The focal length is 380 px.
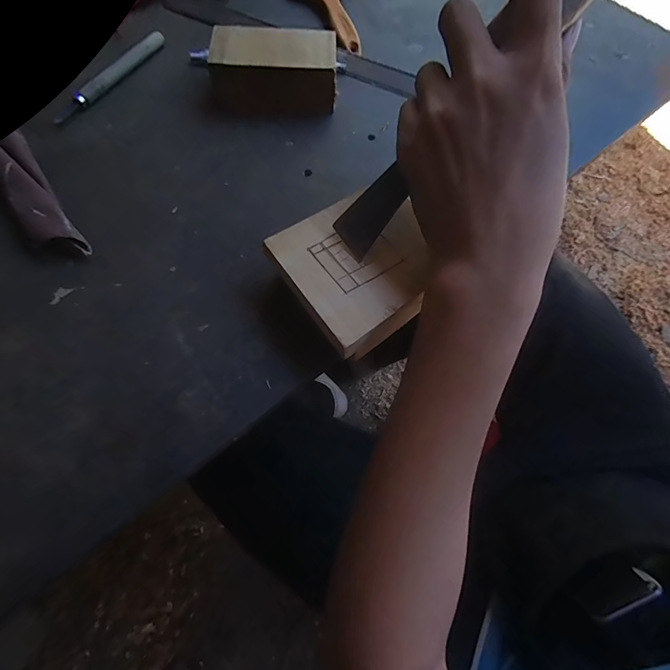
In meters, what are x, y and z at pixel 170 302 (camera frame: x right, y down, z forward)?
(-0.108, -0.021, 0.249)

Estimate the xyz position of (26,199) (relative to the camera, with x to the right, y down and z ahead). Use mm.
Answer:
(-212, -93, 260)

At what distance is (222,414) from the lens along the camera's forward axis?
0.218 m

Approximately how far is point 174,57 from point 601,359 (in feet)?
1.729

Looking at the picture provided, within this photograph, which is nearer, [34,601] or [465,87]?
[465,87]

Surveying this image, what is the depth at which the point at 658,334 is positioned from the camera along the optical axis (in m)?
1.104

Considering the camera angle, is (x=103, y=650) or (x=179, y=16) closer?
(x=179, y=16)

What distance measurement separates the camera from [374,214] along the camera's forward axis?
0.232 metres

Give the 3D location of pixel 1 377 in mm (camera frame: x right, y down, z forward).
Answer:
(-198, 25, 224)

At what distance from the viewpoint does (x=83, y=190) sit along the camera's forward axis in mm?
281

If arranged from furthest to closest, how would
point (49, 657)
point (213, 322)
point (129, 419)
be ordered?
1. point (49, 657)
2. point (213, 322)
3. point (129, 419)

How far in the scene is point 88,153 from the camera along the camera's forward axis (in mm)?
298

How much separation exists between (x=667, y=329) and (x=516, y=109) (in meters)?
1.310

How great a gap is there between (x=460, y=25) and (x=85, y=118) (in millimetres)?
304

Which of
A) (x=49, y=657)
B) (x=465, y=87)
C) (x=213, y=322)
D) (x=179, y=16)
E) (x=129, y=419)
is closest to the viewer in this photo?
(x=465, y=87)

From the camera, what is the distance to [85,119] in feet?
1.039

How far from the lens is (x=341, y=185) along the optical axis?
292mm

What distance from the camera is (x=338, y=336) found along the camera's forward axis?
0.664ft

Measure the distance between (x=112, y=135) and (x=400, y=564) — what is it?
381 millimetres

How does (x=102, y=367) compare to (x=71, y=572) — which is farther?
(x=71, y=572)

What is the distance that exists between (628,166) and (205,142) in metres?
1.606

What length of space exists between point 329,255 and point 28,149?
25.7 centimetres

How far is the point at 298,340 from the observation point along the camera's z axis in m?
0.237
